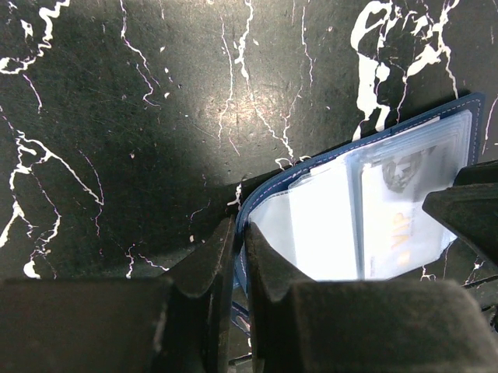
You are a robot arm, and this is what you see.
left or right of the jaws: the card holder seen at column 341, row 214 right
Estimate how far from the lens the card holder seen at column 341, row 214 is. Report lengths in inches. Round it. Just the number. 7
